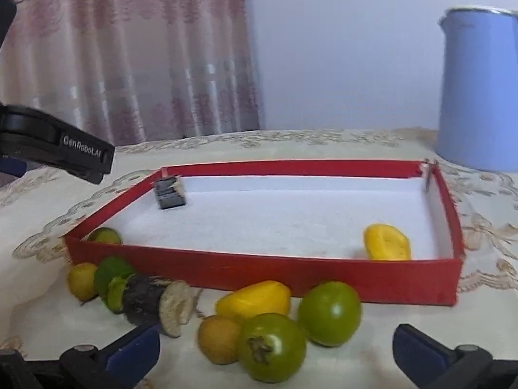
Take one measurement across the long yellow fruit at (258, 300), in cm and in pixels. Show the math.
Physical span ≈ 4.5 cm
Edges: (214, 309), (290, 295)
Apparent span = sqrt((290 - 214)^2 + (309 - 295)^2) = 77 px
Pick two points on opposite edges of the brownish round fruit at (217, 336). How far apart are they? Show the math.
Physical span ≈ 2.6 cm
Edges: (216, 364), (219, 315)
Apparent span = sqrt((219 - 216)^2 + (364 - 315)^2) = 49 px
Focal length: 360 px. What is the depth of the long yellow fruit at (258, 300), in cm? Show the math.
Depth = focal length * physical span / apparent span = 360 * 4.5 / 77 = 21.0 cm
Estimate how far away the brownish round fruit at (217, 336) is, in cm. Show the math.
Depth = focal length * physical span / apparent span = 360 * 2.6 / 49 = 19.1 cm
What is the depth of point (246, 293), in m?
0.21
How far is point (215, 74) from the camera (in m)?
1.27
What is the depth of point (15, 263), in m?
0.32
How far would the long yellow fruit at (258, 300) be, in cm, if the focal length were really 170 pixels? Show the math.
Depth = focal length * physical span / apparent span = 170 * 4.5 / 77 = 9.9 cm
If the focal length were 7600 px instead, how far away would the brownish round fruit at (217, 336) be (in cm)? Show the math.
Depth = focal length * physical span / apparent span = 7600 * 2.6 / 49 = 403.3 cm
